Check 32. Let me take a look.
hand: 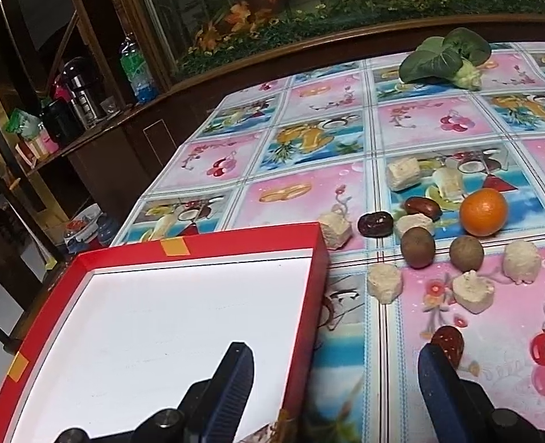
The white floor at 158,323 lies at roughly 9.7 inches from the camera.
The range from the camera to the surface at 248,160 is 17.5 inches.
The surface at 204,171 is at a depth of 18.0 inches.
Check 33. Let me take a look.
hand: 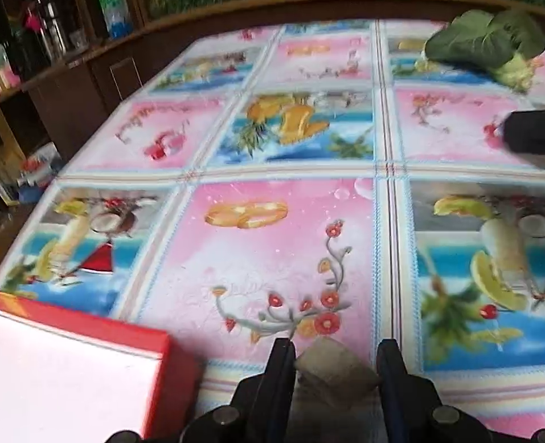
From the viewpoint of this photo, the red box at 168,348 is 4.7 inches away.
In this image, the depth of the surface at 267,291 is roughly 7.0 inches.
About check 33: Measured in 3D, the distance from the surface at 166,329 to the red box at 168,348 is 2.3 inches.
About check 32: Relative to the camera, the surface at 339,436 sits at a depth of 5.8 inches.
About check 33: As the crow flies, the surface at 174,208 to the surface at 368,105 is 7.4 inches.
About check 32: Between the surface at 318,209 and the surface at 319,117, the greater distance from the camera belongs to the surface at 319,117.
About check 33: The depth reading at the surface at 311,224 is 8.0 inches.
